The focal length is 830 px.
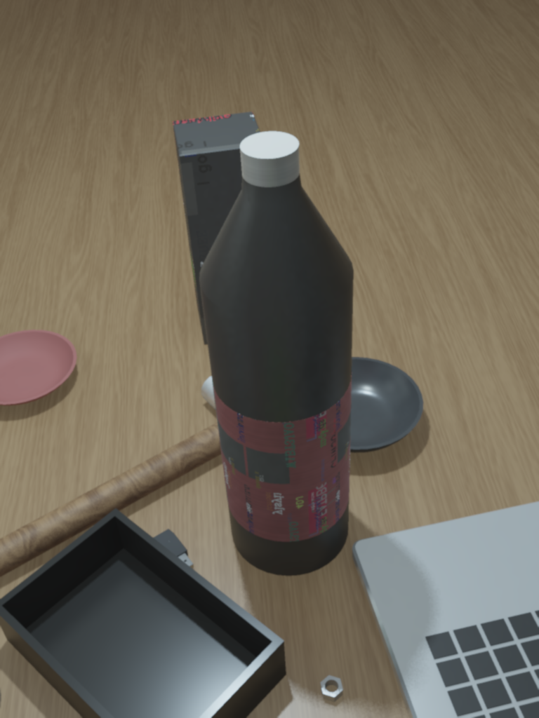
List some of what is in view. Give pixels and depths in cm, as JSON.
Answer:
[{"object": "bowl", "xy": [33, 364], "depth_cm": 77.8}, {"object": "nut", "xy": [334, 682], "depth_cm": 52.8}]

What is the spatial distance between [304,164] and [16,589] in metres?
0.680

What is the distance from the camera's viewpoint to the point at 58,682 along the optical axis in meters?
0.515

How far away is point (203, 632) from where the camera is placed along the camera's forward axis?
22.04 inches

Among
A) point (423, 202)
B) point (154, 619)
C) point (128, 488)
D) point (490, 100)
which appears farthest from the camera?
point (490, 100)

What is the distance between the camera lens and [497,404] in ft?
2.342

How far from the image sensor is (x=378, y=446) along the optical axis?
0.648 meters

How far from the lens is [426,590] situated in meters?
0.566

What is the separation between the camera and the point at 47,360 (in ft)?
2.564

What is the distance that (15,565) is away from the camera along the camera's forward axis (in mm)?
598

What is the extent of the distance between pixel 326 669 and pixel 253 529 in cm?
10.2

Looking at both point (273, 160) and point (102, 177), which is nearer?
point (273, 160)

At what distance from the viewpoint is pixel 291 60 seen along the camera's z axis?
131.8 centimetres

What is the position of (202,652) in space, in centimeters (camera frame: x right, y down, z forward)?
(-4.4, 19.3, 54.9)

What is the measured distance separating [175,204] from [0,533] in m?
0.490

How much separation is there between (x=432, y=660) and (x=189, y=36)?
118.5 centimetres

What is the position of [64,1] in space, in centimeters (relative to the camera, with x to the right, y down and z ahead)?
(-39.3, -68.8, 160.0)

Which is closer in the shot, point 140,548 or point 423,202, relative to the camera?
point 140,548
